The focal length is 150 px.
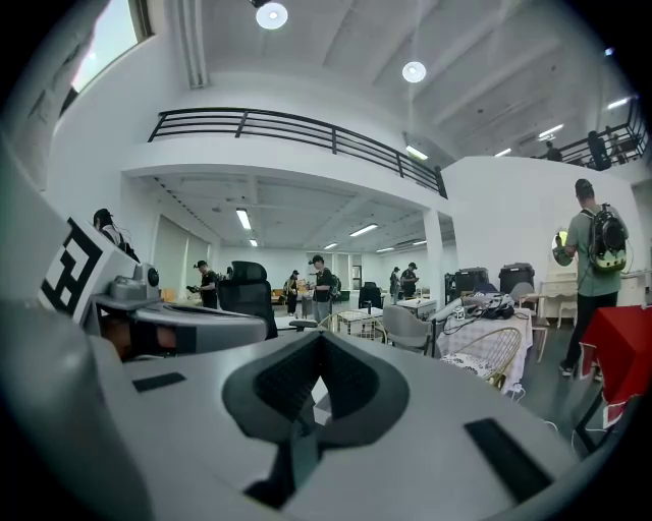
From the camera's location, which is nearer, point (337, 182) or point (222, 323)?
point (222, 323)

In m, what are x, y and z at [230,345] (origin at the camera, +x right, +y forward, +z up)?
(-0.069, 0.094, -0.065)

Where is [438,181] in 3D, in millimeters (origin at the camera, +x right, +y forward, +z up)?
(3104, 3393, 2083)

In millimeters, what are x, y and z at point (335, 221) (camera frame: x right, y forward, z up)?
(299, 4197, 1013)

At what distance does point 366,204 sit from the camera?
10.806ft

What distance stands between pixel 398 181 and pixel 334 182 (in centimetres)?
133.3

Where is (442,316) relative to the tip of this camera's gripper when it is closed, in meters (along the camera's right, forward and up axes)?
(1.082, 1.048, -0.490)

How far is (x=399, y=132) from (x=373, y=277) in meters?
4.964

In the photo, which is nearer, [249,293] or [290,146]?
[249,293]

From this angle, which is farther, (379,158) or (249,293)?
(379,158)

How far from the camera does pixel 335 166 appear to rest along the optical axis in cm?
203.9

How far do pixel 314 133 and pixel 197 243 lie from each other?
4.921 m

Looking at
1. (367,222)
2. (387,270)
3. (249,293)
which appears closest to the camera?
(249,293)

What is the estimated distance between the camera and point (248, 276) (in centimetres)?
111.6

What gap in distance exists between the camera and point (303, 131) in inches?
84.22

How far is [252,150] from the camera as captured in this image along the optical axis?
1.628 metres

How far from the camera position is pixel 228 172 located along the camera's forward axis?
5.459 ft

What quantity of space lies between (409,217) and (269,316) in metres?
4.223

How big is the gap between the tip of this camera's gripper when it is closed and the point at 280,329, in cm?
174.1

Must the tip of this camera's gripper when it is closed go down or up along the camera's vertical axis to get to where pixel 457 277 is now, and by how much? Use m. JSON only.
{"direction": "down", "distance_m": 0.316}

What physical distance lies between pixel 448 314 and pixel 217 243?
257.06 inches

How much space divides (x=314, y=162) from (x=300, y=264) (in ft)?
14.985

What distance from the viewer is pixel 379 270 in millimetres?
5997

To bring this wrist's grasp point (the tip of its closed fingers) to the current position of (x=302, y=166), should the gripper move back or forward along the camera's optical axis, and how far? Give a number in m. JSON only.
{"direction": "forward", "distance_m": 1.746}

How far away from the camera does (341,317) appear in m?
2.101

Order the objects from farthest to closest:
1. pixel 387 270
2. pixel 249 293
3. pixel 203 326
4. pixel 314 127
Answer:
pixel 387 270, pixel 314 127, pixel 249 293, pixel 203 326

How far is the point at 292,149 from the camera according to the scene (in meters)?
1.823
